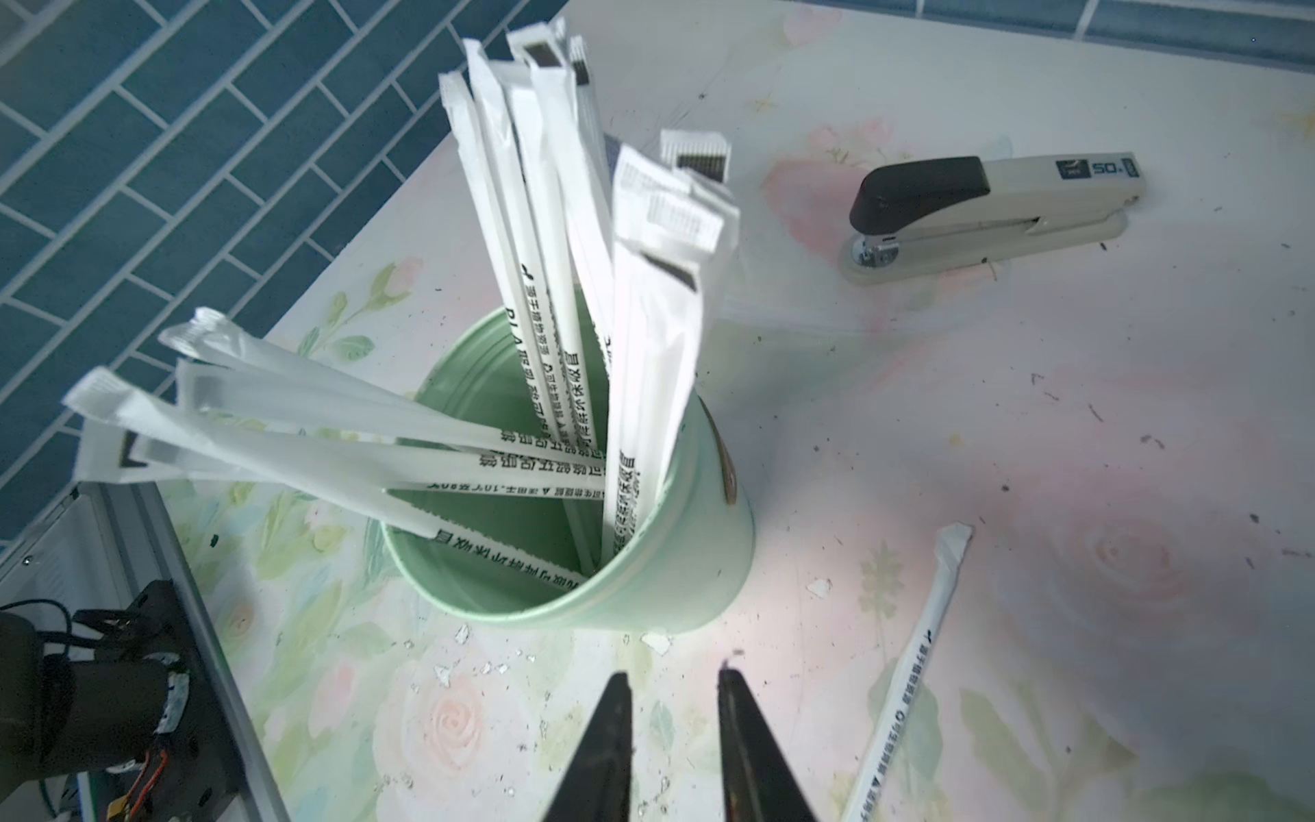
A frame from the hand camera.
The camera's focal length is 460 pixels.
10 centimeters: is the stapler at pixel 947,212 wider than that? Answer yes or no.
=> no
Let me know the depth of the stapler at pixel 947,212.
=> roughly 26.1 centimeters
